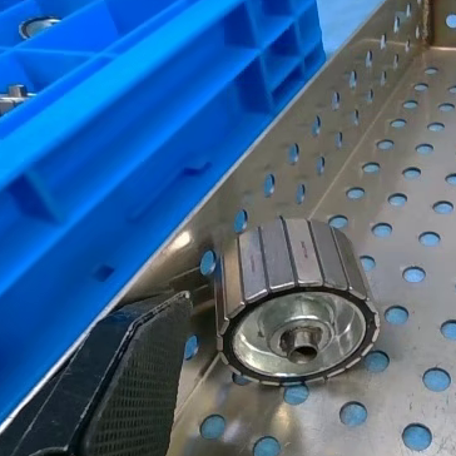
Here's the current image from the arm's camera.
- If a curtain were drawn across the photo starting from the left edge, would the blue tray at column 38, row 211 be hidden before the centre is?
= yes
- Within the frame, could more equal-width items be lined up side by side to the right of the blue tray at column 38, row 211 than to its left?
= yes
